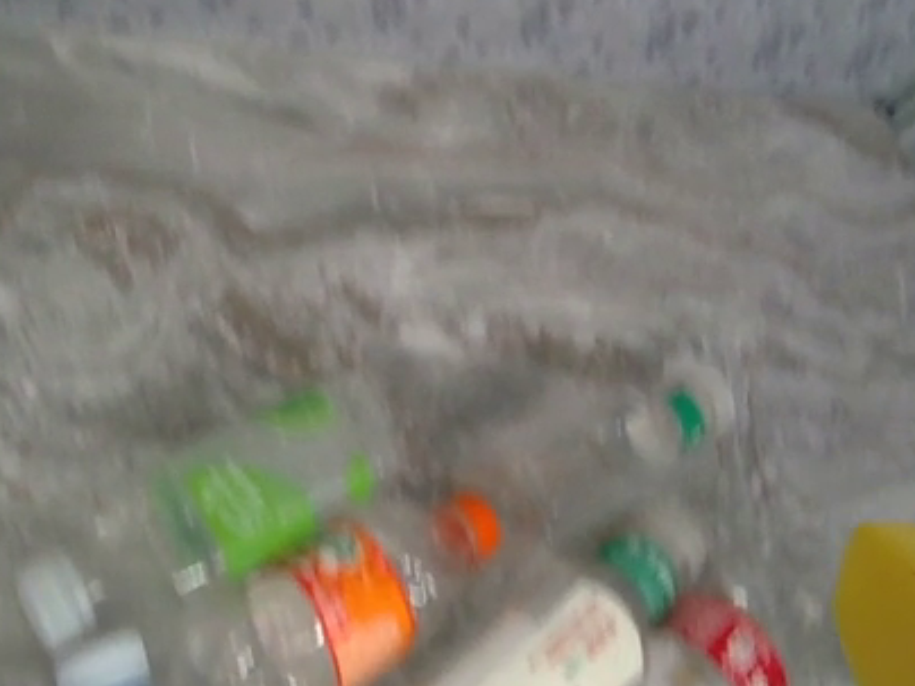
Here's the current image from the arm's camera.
Question: If arms enter from the left and right edges of the photo and the nearer arm always does the grasp, should the left arm take the green-labelled bottle near <245, 506>?
A: yes B: no
Answer: A

Question: Which side of the frame, right or left, holds the green-labelled bottle near <245, 506>?
A: right B: left
Answer: B

